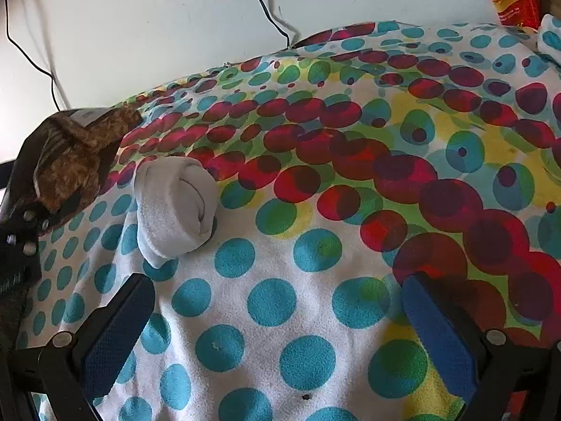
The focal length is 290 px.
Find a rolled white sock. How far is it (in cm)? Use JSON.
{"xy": [179, 201], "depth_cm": 14.1}
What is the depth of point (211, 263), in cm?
15.7
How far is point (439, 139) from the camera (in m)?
0.15
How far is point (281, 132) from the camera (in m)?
0.21
